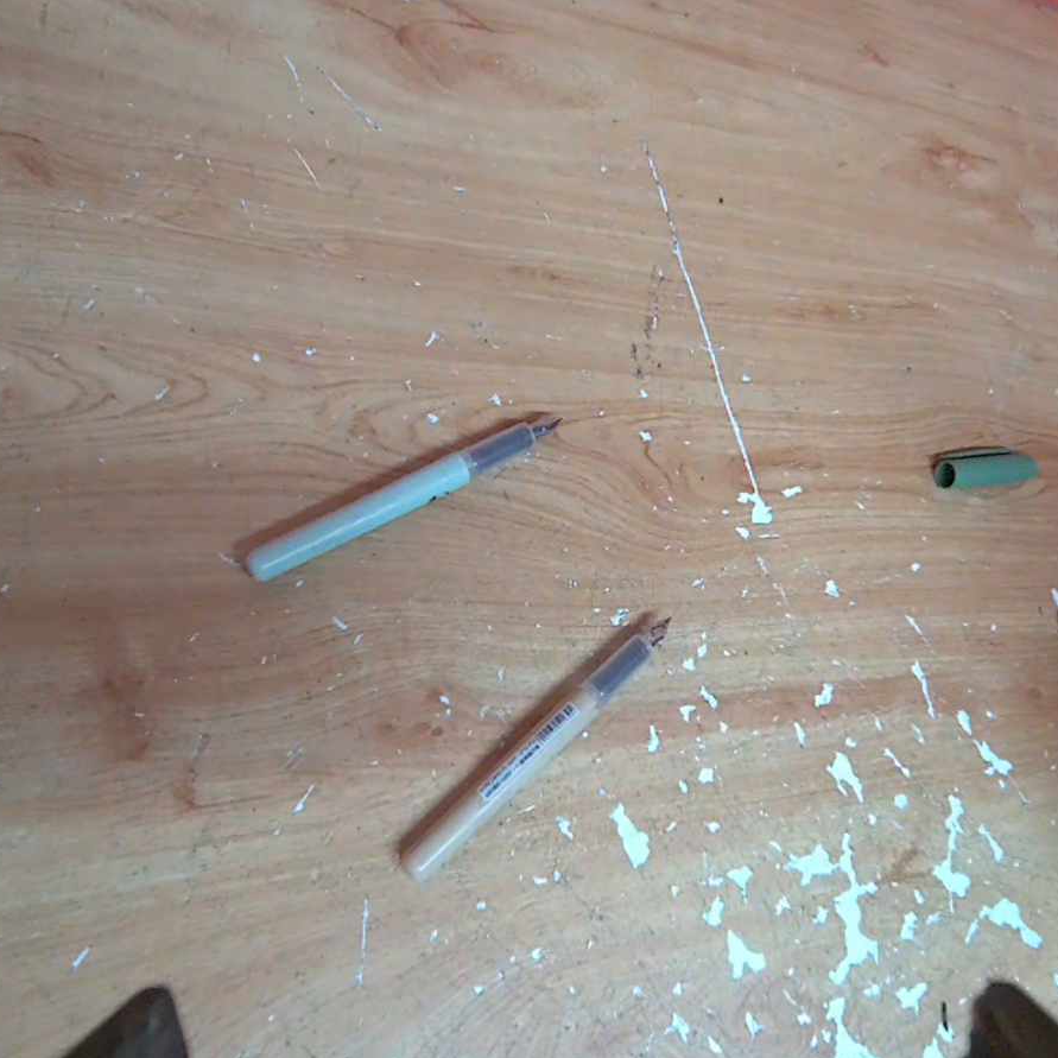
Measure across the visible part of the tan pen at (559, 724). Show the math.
Physical size ~ 12.4 cm
Edge pixels: (405, 868), (667, 624)
Size in the image = sqrt((667 - 405)**2 + (868 - 624)**2) = 358 px
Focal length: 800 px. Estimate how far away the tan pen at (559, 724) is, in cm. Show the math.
Distance from the camera = focal length * physical size / size in the image = 800 * 12.4 / 358 = 27.7 cm
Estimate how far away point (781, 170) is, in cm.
41.4
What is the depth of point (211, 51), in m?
0.31
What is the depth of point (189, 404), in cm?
27.1
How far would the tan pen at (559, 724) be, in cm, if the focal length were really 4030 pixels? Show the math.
Distance from the camera = focal length * physical size / size in the image = 4030 * 12.4 / 358 = 139.6 cm
